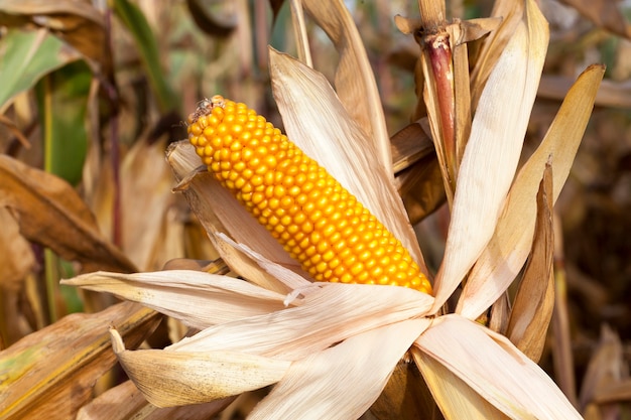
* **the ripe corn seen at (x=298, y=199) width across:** 0.048 m
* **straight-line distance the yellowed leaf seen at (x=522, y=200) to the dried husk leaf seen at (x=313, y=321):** 0.143 m
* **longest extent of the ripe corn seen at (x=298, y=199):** 0.172 m
